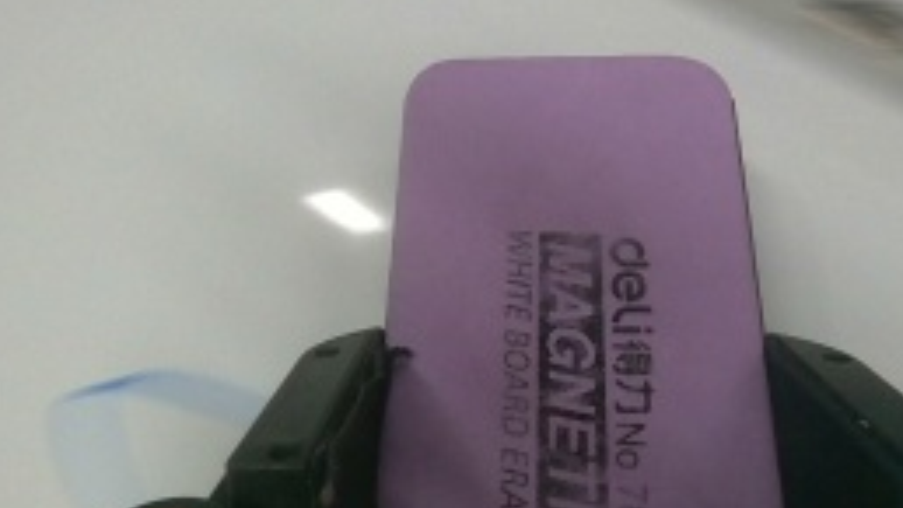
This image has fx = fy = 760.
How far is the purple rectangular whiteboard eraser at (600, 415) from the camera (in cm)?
8.4
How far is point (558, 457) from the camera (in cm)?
8.3
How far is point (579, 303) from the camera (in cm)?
8.9
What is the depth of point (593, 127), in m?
0.097
